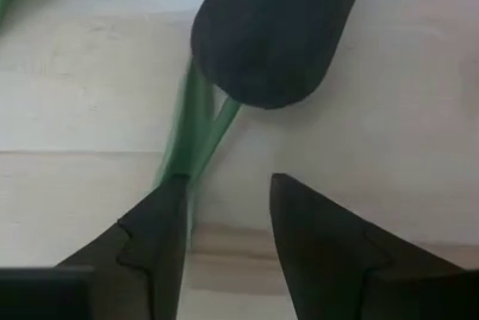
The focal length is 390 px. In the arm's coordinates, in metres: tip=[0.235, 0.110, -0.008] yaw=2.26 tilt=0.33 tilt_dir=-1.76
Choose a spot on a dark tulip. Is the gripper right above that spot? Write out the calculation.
Dark tulip: pixel (282, 6)
Spot straight below the gripper: (232, 178)
Error right in the picture ≈ 0.014 m
Error up in the picture ≈ 0.045 m
Picture right, in the arm's axes = (cos(yaw), sin(yaw)) = (cos(2.26), sin(2.26)) = (-0.636, 0.772)
Picture up, in the arm's axes = (-sin(yaw), cos(yaw)) = (-0.772, -0.636)
Move = error right * picture right + error up * picture up = 0.014 * (-0.636, 0.772) + 0.045 * (-0.772, -0.636) = (-0.044, -0.018) m
Goal = tip + move = (0.235, 0.110) + (-0.044, -0.018) = (0.191, 0.092) m
Length of the move = sqrt((-0.044)^2 + (-0.018)^2) = 0.048 m
Lined up (within 0.02 m)? 0.048 >= 0.02, so no
